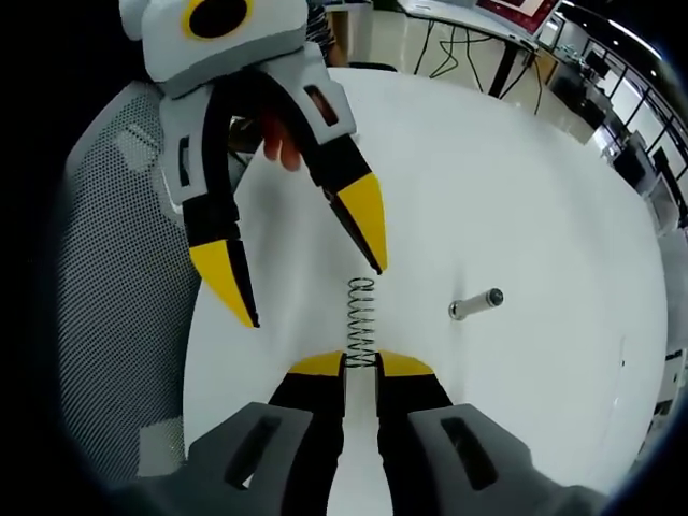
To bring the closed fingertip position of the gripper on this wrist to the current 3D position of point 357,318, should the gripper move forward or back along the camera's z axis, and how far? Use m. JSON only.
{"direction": "forward", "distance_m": 0.040}

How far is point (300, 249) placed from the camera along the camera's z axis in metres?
0.187

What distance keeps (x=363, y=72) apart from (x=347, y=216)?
14.46 inches

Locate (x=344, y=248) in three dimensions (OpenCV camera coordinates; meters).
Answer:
(-0.007, -0.005, 0.187)

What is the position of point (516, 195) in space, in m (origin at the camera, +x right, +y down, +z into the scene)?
(0.193, -0.070, 0.213)

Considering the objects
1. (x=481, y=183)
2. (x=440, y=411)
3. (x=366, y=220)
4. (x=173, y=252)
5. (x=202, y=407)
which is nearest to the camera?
(x=440, y=411)

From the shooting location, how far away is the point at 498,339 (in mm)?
157

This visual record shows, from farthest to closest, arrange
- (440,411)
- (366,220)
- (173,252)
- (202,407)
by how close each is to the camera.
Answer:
(173,252) → (202,407) → (366,220) → (440,411)

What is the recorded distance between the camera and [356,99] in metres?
0.272

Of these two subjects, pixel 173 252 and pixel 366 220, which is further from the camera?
pixel 173 252

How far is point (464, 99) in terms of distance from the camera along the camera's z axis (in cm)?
28.8

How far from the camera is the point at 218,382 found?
0.143 m

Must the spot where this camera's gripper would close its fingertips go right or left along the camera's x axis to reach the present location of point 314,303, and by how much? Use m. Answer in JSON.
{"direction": "left", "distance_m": 0.034}

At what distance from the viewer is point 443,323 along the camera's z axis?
165mm

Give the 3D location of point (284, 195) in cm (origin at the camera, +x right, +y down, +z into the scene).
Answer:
(-6.6, -5.7, 20.8)

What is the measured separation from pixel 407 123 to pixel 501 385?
1.006 feet

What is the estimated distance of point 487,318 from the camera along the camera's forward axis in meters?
0.164

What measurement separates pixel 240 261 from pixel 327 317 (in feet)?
0.278

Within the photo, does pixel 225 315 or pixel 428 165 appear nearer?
pixel 225 315

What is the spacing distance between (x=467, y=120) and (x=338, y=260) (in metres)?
0.279

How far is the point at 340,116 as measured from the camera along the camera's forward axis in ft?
0.313

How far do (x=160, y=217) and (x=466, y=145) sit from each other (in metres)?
0.351

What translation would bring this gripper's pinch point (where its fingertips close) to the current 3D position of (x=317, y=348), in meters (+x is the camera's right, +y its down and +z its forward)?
(-0.030, 0.008, 0.033)

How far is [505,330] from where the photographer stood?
0.160 m

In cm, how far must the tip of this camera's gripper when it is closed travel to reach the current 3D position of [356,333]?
3.3

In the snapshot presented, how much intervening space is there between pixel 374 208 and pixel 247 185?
16.9 centimetres

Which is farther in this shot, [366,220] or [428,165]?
[428,165]
